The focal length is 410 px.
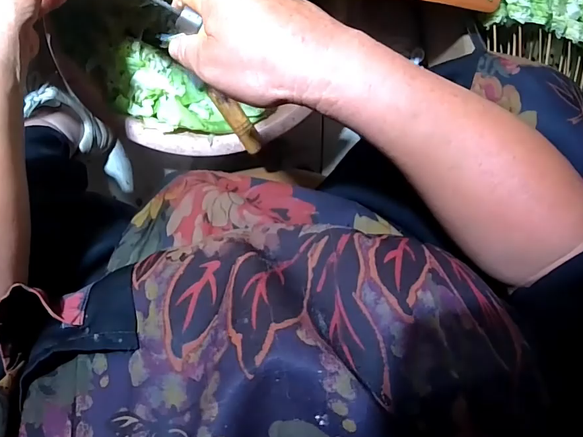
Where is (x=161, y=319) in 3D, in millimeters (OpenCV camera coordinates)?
(-56, 47, 172)

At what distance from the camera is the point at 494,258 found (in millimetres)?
225

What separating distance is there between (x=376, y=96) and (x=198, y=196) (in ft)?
0.486

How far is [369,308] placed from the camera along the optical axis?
169 millimetres

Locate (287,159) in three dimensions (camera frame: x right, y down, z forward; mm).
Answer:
(-7, -104, 723)

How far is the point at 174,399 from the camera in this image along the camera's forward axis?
0.504 ft

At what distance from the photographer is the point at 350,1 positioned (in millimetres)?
455

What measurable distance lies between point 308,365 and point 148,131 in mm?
426

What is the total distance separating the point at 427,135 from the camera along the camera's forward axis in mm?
200

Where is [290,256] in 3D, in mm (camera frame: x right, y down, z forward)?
(0, 19, 200)

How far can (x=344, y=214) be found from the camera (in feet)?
0.958

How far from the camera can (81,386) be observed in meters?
0.159

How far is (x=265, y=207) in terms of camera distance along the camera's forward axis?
303mm

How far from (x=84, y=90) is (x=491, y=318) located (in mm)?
496

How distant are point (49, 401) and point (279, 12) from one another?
9.20 inches

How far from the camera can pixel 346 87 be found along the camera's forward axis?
0.199 metres
